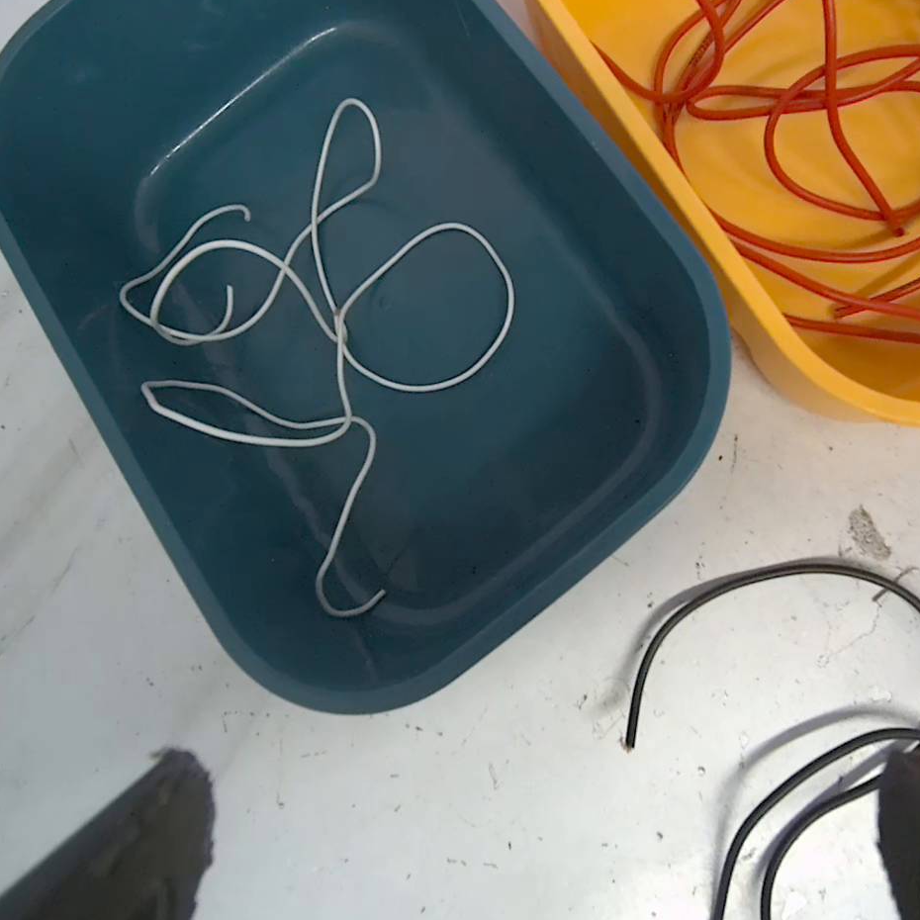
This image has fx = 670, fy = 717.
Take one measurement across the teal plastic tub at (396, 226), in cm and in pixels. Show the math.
True size ≈ 16.3 cm
Edges: (111, 449), (569, 92)
Size in pixels = √((569 − 111)² + (449 − 92)²) = 581 px
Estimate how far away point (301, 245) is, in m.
0.265
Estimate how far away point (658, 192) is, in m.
0.193
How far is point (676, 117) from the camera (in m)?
0.255
